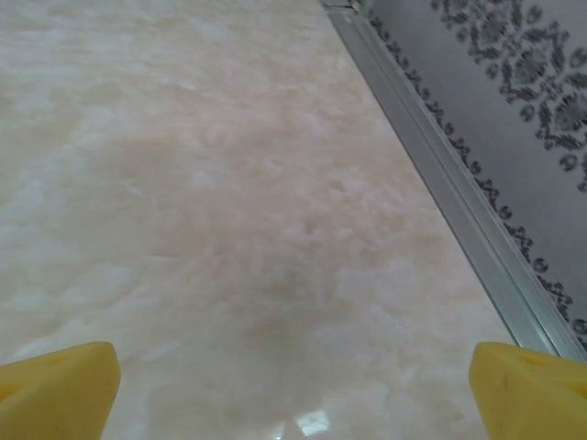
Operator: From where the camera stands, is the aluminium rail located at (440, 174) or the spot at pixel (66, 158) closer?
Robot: the spot at pixel (66, 158)
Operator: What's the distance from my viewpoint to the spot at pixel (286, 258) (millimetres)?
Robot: 259 millimetres
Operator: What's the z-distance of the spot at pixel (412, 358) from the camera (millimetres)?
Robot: 240 millimetres
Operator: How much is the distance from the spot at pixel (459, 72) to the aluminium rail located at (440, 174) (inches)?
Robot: 5.8 inches
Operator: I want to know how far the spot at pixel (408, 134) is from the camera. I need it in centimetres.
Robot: 36.3 centimetres
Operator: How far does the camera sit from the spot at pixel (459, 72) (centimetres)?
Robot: 40.6 centimetres
